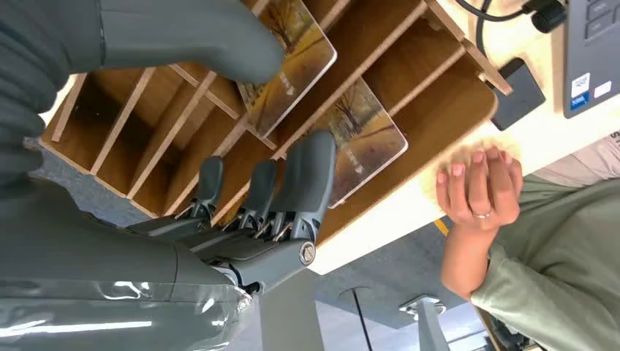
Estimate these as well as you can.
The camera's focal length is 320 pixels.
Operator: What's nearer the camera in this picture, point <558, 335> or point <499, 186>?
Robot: That's point <499, 186>.
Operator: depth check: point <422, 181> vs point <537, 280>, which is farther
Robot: I think point <537, 280>.
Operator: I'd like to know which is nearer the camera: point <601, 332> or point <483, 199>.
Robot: It looks like point <483, 199> is nearer.
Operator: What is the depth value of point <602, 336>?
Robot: Somewhere near 355 millimeters.
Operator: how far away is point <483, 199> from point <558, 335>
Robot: Close to 237 millimeters.
